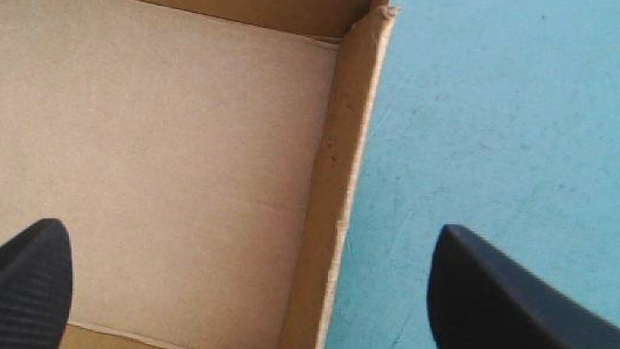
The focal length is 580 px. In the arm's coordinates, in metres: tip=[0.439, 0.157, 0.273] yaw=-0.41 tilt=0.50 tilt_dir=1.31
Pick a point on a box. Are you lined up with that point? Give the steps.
Box: at (151, 84)
Spot straight below the gripper: (273, 219)
Offset right in the image ≈ -0.067 m
Offset up in the image ≈ 0.070 m
Image right, in the arm's axes = (cos(yaw), sin(yaw)) = (cos(-0.41), sin(-0.41)) = (0.917, -0.399)
Image up, in the arm's axes = (-sin(yaw), cos(yaw)) = (0.399, 0.917)
Move = offset right × image right + offset up × image up = -0.067 × (0.917, -0.399) + 0.070 × (0.399, 0.917) = (-0.034, 0.091) m
New position = tip + move = (0.439, 0.157) + (-0.034, 0.091) = (0.405, 0.248) m
Distance to move = √((-0.034)² + 0.091²) = 0.097 m
Lined up (within 0.02 m)? 0.097 ≥ 0.02, so no
